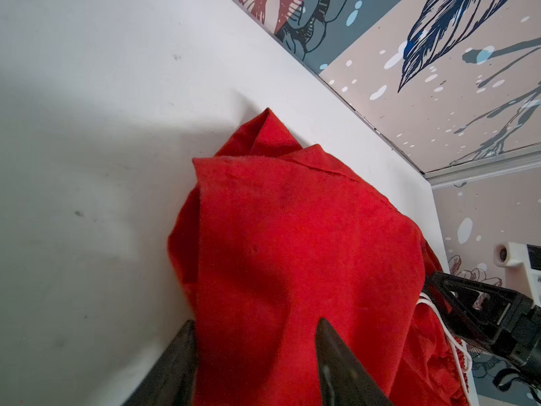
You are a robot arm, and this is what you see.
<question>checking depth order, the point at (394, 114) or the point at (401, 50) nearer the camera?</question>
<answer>The point at (401, 50).</answer>
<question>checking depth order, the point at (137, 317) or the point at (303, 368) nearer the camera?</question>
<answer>The point at (137, 317).</answer>
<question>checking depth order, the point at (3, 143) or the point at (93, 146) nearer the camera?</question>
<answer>The point at (3, 143).</answer>
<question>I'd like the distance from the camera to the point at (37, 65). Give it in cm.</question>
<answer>8.5 cm.</answer>
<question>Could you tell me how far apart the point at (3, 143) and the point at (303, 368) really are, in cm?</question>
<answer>15.9 cm.</answer>
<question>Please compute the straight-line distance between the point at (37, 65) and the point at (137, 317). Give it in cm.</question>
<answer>10.6 cm.</answer>
